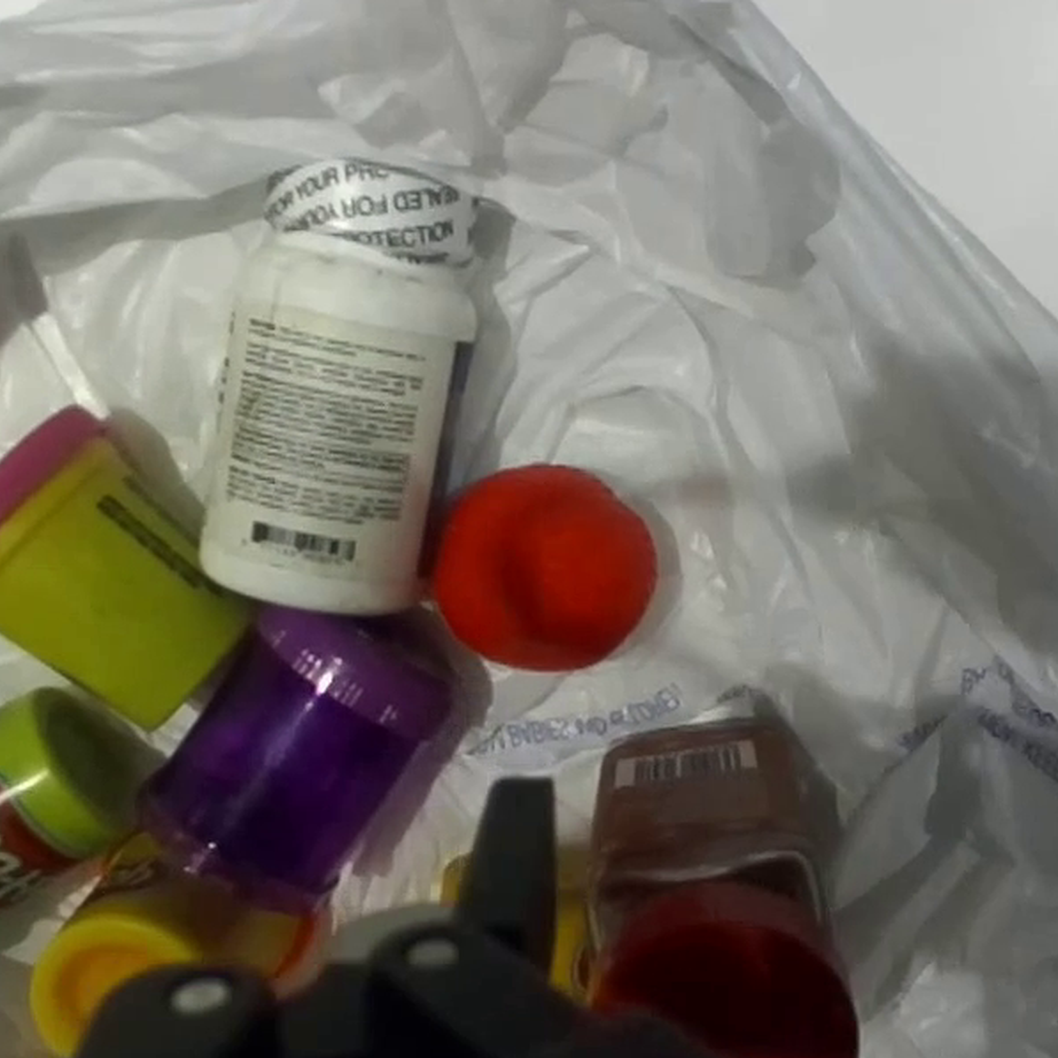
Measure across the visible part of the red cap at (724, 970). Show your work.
Actual size ~ 4.0 cm
Edges: (628, 920), (859, 1040)
Size in the image = sqrt((859 - 628)**2 + (1040 - 920)**2) = 260 px
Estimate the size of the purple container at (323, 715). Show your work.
Actual size ~ 5.8 cm
Edges: (215, 876), (375, 634)
Size in the image = sqrt((375 - 215)**2 + (876 - 634)**2) = 290 px
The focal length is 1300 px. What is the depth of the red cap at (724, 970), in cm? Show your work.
Depth = focal length * actual size / size in the image = 1300 * 4.0 / 260 = 20.0 cm
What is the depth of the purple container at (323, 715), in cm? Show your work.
Depth = focal length * actual size / size in the image = 1300 * 5.8 / 290 = 26.0 cm
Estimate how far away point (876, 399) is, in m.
0.245
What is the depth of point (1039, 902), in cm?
26.5
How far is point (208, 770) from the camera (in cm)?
25.6
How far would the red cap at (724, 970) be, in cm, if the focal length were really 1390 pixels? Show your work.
Depth = focal length * actual size / size in the image = 1390 * 4.0 / 260 = 21.4 cm
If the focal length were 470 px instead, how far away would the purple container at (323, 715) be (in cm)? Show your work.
Depth = focal length * actual size / size in the image = 470 * 5.8 / 290 = 9.4 cm
